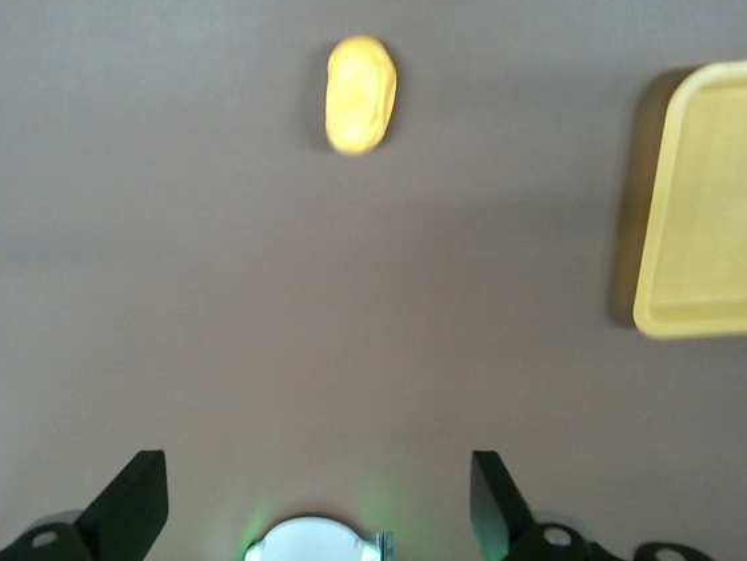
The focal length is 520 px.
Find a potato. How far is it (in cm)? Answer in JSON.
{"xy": [360, 94], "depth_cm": 41.5}
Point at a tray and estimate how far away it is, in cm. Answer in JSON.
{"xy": [708, 203], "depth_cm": 49.1}
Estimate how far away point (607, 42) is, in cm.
43.9
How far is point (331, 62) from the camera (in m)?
0.42
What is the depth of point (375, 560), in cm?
70.4
